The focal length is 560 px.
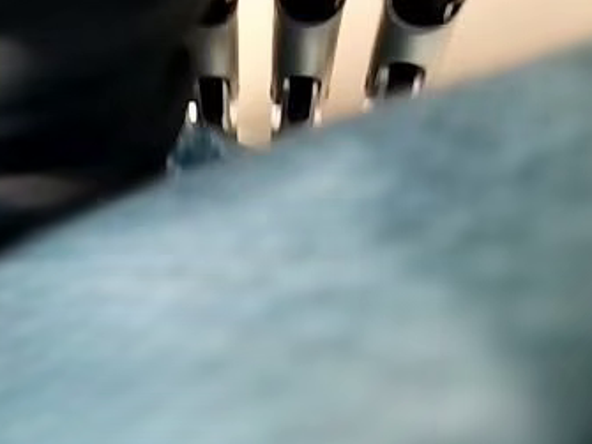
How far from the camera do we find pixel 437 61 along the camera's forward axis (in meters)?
0.123

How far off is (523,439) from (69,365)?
0.041m

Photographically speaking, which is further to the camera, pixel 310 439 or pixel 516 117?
pixel 516 117

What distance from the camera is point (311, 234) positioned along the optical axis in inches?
2.46

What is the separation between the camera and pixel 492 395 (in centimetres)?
5.2

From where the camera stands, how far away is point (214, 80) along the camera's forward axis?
12.6 cm

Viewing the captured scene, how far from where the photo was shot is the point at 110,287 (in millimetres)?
58

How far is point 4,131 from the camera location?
0.191 ft

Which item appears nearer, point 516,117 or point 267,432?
point 267,432

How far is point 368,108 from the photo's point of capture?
0.075 metres

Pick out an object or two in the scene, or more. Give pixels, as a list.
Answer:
- teal cloth [264, 388]

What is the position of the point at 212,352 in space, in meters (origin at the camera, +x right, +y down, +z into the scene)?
(-0.008, 0.013, 0.054)

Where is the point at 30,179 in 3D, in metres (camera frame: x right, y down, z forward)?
(-0.033, -0.005, 0.066)

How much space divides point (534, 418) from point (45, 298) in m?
0.048

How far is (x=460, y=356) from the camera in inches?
2.14
